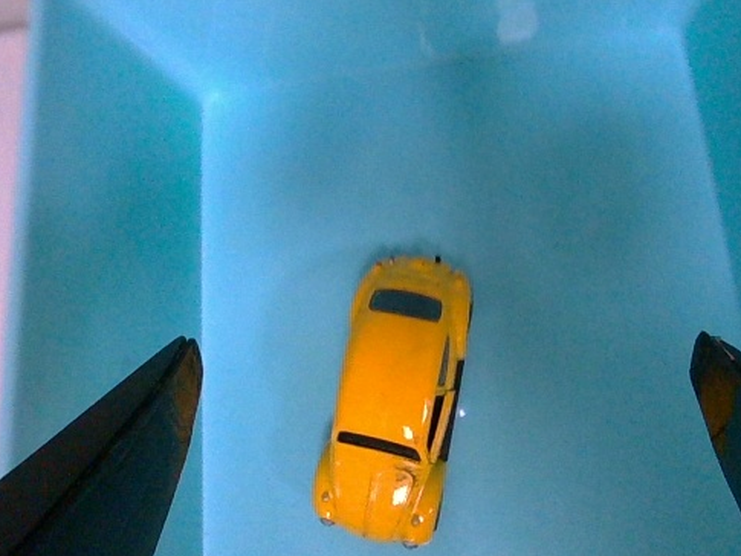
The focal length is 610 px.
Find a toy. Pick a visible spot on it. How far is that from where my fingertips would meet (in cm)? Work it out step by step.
Where the fingertips would meet: pixel (434, 342), depth ≈ 10.2 cm
Toy: pixel (396, 417), depth ≈ 19.7 cm
Ahead = object depth − fingertip depth = 19.7 − 10.2 = 9.5 cm
Right of the fingertips ≈ -0.4 cm
Down from the fingertips ≈ 4.5 cm
Straight-line distance = √(ahead² + right² + down²) = √(9.5² + (-0.4)² + 4.5²) = 10.5 cm
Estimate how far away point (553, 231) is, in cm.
24.2
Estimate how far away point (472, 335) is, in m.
0.24
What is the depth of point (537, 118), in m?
0.25
